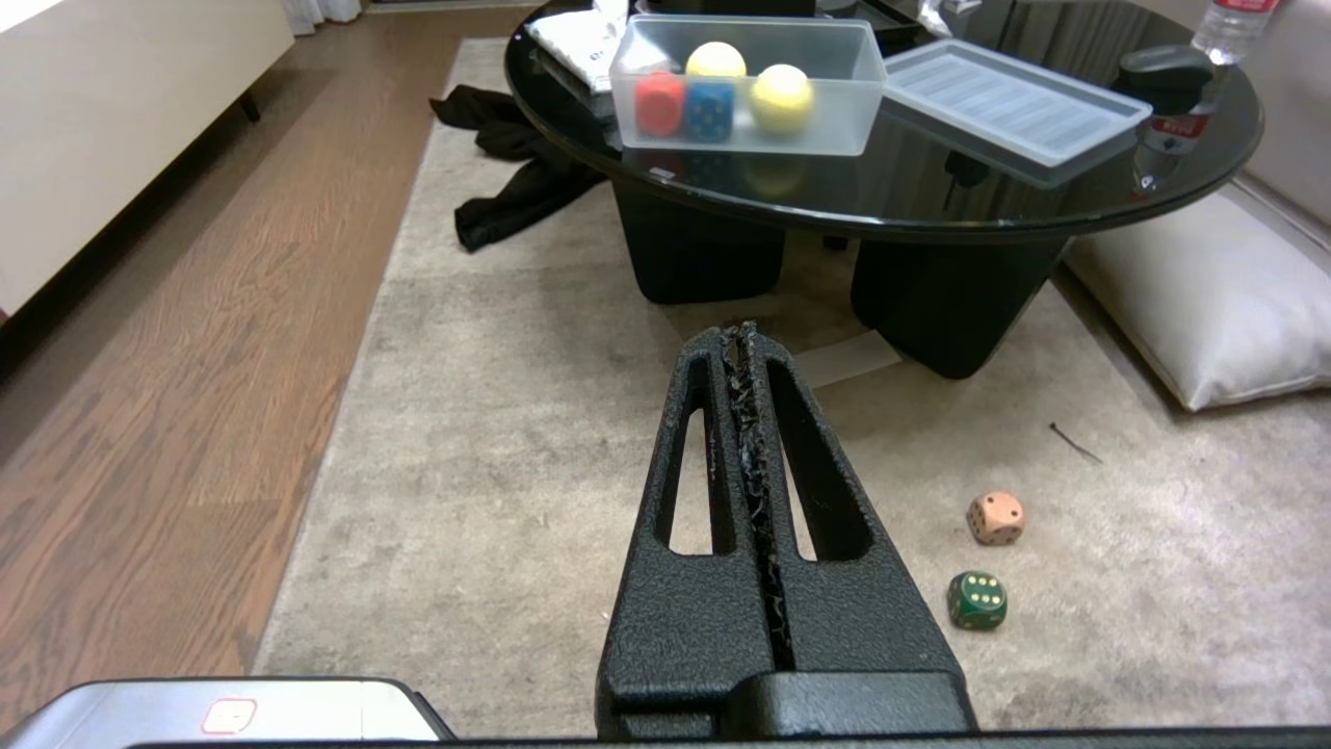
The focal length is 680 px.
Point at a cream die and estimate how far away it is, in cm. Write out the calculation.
Location: (994, 518)
Edges: (970, 530), (1022, 509)
Apparent span = √((1022 - 970)² + (530 - 509)²) = 56 px
True span ≈ 6.4 cm
Depth = focal length · true span / apparent span = 680 · 6.4 / 56 = 77.7 cm
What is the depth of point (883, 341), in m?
1.07
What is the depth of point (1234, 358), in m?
0.90
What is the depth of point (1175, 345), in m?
0.96
